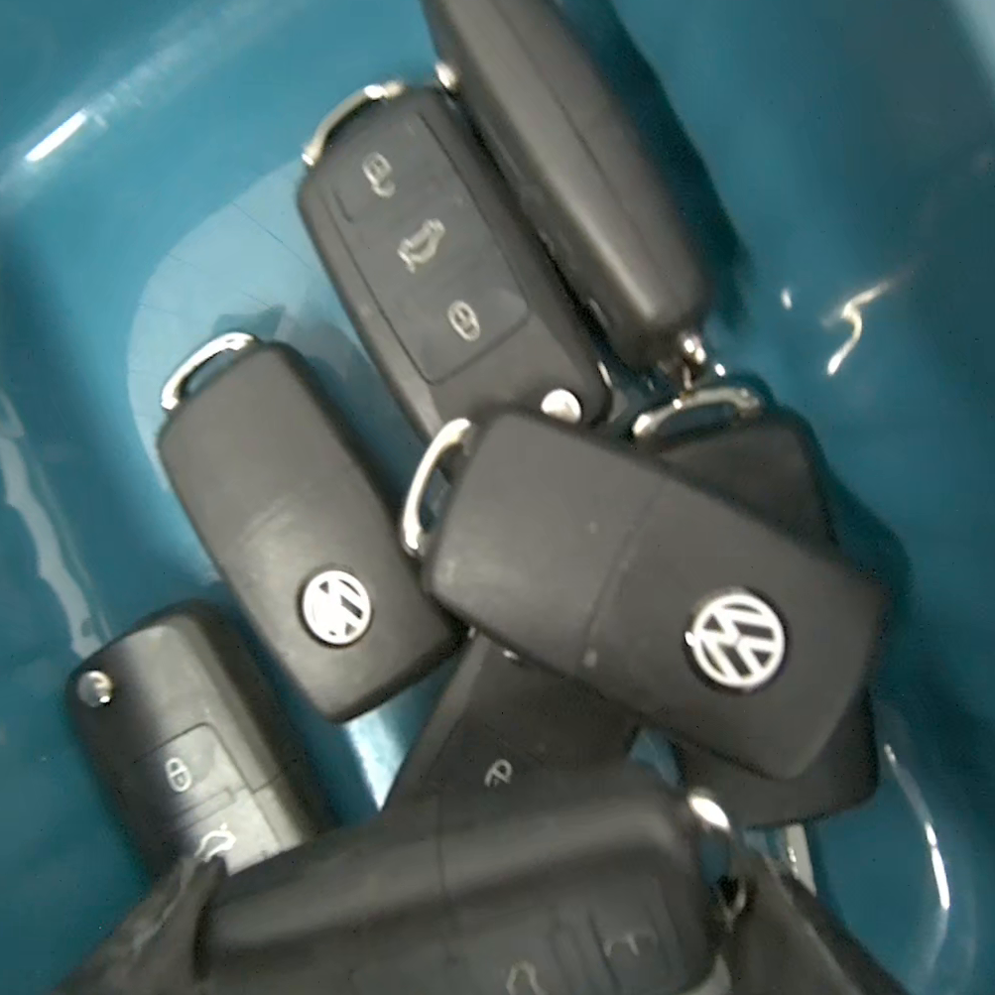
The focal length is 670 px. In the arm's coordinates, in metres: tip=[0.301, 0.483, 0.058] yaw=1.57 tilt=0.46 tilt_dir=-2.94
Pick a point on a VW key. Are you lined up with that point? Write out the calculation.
VW key: at (630, 580)
Spot straight below the gripper: (475, 897)
Gap right in the picture ≈ 0.021 m
Gap up in the picture ≈ 0.042 m
Picture right, in the arm's axes = (cos(yaw), sin(yaw)) = (cos(1.57), sin(1.57)) = (0.001, 1.000)
Picture up, in the arm's axes = (-sin(yaw), cos(yaw)) = (-1.000, 0.001)
Move = gap right × picture right + gap up × picture up = 0.021 × (0.001, 1.000) + 0.042 × (-1.000, 0.001) = (-0.042, 0.021) m
Target = tip + move = (0.301, 0.483) + (-0.042, 0.021) = (0.259, 0.504) m
Distance to move = √((-0.042)² + 0.021²) = 0.047 m
Lined up (within 0.02 m)? 0.047 ≥ 0.02, so no
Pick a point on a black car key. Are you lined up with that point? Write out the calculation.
Black car key: at (267, 469)
Spot straight below the gripper: (475, 897)
Gap right in the picture ≈ -0.037 m
Gap up in the picture ≈ 0.057 m
Picture right, in the arm's axes = (cos(yaw), sin(yaw)) = (cos(1.57), sin(1.57)) = (0.001, 1.000)
Picture up, in the arm's axes = (-sin(yaw), cos(yaw)) = (-1.000, 0.001)
Move = gap right × picture right + gap up × picture up = -0.037 × (0.001, 1.000) + 0.057 × (-1.000, 0.001) = (-0.057, -0.037) m
Target = tip + move = (0.301, 0.483) + (-0.057, -0.037) = (0.244, 0.446) m
Distance to move = √((-0.057)² + (-0.037)²) = 0.068 m
Lined up (within 0.02 m)? 0.068 ≥ 0.02, so no
